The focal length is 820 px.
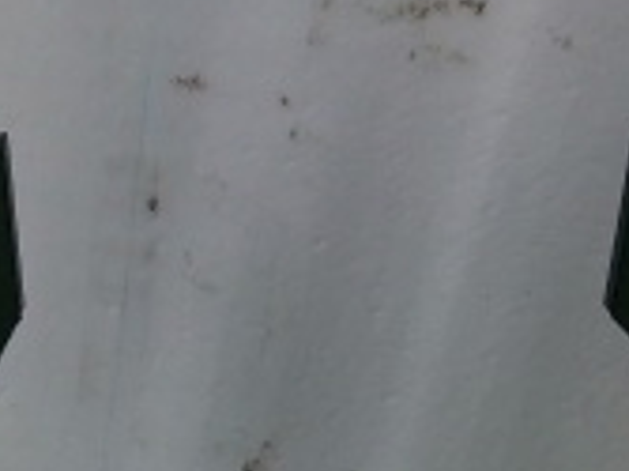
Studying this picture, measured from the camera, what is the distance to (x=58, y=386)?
21.7 cm

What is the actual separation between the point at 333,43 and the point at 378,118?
21 mm

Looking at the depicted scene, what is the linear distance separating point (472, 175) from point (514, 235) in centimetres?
1.8

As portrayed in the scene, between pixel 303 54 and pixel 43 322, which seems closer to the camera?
pixel 303 54

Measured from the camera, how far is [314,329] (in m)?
0.209

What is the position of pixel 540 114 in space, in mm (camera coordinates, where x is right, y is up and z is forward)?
(52, 28, 192)

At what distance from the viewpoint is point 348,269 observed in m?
0.204

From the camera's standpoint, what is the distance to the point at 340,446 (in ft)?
0.709

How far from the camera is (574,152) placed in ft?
0.637

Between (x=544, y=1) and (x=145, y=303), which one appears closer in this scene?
(x=544, y=1)

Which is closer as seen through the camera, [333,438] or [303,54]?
[303,54]

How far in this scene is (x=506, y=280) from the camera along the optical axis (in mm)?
203

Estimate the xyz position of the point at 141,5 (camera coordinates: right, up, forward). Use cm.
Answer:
(-4.2, 5.5, 19.1)

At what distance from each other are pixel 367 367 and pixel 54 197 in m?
0.090

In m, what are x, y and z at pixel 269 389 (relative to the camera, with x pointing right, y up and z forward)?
(-0.012, -0.039, 0.214)

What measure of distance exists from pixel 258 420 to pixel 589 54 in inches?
4.75

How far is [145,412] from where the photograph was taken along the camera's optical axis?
8.55 inches

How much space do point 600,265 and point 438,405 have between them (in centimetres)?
5.2

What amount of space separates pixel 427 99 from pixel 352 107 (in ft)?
0.058

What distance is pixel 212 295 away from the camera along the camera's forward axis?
0.208m

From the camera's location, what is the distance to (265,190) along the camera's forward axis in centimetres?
20.0
